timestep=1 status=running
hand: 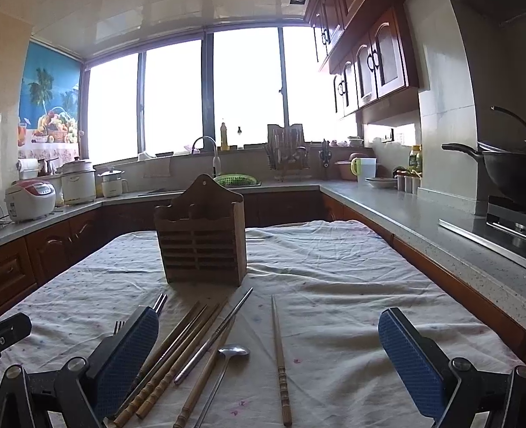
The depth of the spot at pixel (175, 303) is 0.37m.
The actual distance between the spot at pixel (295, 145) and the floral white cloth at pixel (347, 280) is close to 1.51m.
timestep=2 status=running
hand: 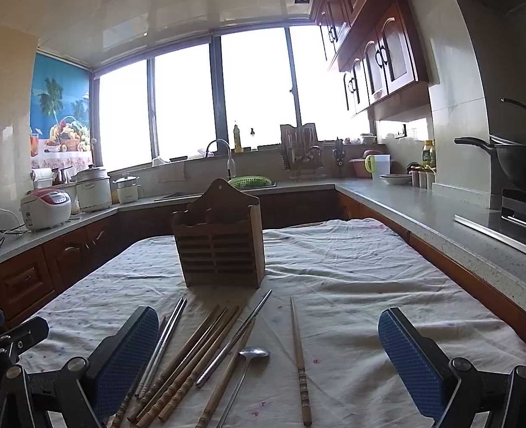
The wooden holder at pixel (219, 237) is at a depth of 0.43m.
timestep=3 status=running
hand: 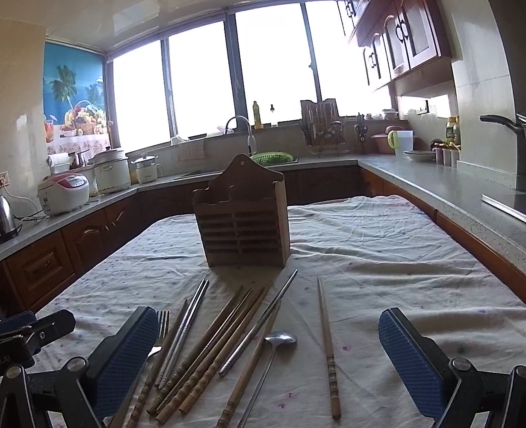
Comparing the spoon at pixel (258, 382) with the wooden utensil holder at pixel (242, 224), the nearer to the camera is the spoon.
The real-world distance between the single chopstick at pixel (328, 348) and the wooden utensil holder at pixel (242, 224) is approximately 0.24m.
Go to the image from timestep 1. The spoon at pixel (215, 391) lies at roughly 0.20m from the camera.
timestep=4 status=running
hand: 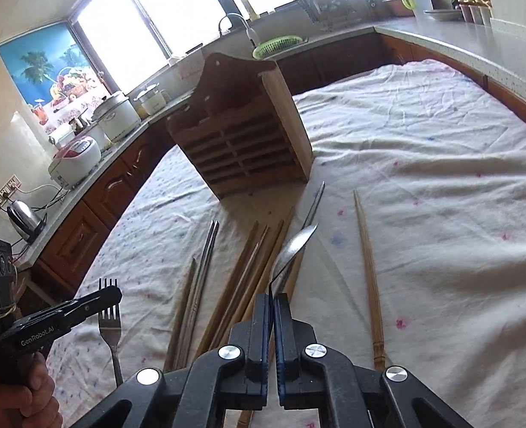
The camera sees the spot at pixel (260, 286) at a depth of 0.22m.
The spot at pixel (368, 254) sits 0.20m from the camera.
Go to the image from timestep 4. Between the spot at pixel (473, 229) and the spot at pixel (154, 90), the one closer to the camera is the spot at pixel (473, 229).
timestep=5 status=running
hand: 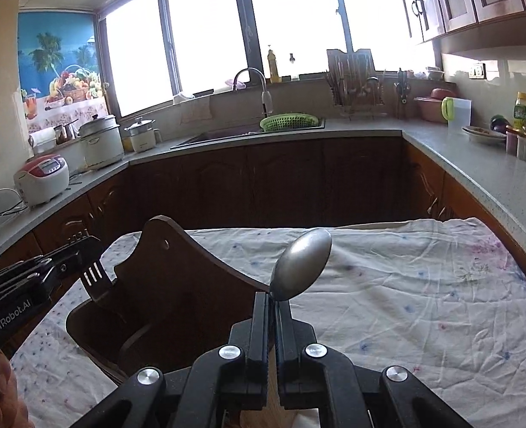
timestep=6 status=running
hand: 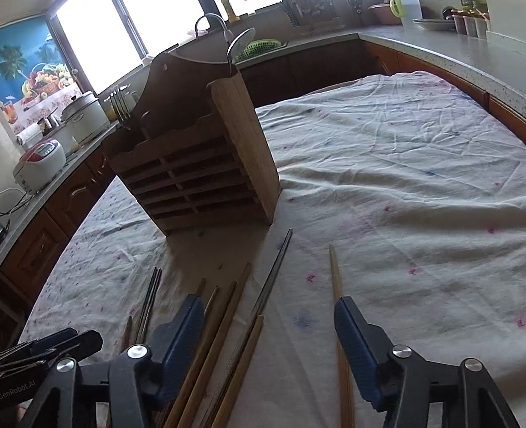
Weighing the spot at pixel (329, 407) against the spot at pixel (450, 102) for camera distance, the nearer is the spot at pixel (329, 407).
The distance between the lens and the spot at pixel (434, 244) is 0.16m.
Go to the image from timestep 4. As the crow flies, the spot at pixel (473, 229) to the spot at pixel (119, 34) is 2.68m.
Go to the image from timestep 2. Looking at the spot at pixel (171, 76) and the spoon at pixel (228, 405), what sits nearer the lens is the spoon at pixel (228, 405).
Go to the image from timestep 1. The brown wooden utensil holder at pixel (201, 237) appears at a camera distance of 0.42m.
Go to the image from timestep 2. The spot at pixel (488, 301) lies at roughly 0.26m from the camera.
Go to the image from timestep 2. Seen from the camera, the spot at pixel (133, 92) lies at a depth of 2.16m.
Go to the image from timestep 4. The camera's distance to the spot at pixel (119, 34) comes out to 1.70m.
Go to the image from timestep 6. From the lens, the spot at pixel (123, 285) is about 0.26m away.
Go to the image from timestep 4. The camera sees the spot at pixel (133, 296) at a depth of 0.30m.
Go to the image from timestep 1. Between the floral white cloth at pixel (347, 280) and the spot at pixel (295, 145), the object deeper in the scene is the spot at pixel (295, 145).
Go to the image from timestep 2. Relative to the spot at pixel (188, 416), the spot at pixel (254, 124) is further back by 1.98m.
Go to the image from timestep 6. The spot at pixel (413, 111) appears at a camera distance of 0.32m.
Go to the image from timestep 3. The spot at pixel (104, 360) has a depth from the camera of 0.06m.
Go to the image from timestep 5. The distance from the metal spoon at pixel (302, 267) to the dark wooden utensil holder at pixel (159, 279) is 0.10m.
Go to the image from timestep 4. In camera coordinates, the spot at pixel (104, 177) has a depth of 1.16m.
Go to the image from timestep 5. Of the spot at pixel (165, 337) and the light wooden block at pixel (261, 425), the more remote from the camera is the spot at pixel (165, 337).
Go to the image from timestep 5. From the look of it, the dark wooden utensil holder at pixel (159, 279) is 0.16m from the camera.
